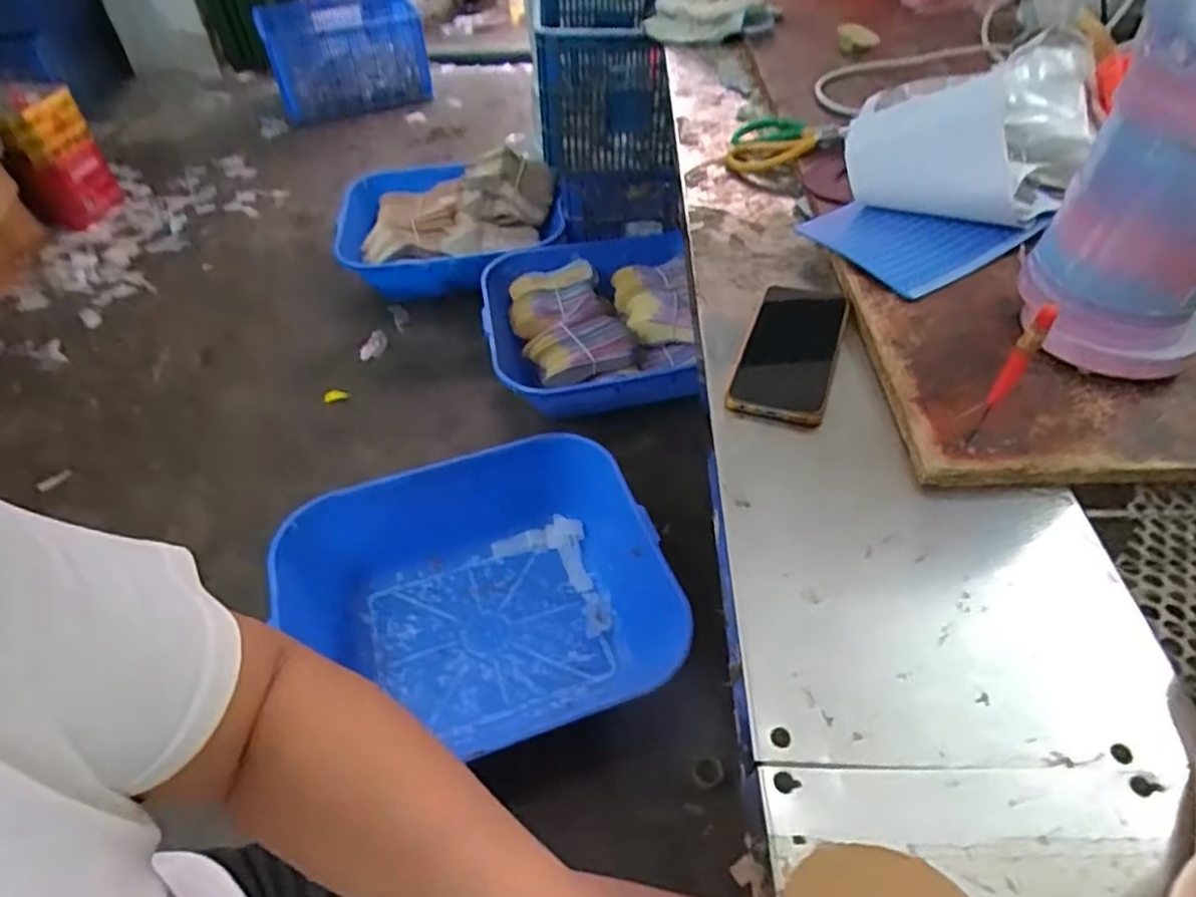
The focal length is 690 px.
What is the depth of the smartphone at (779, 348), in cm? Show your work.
Edge pixels: (802, 289), (772, 420)
Real size across the view ~ 11.2 cm
Apparent size = sqrt((802 - 772)**2 + (420 - 289)**2) = 134 px
Depth = focal length * real size / apparent size = 690 * 11.2 / 134 = 57.7 cm
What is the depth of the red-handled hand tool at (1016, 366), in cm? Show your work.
Edge pixels: (1054, 305), (964, 445)
Real size across the view ~ 10.3 cm
Apparent size = sqrt((1054 - 964)**2 + (445 - 305)**2) = 166 px
Depth = focal length * real size / apparent size = 690 * 10.3 / 166 = 42.8 cm
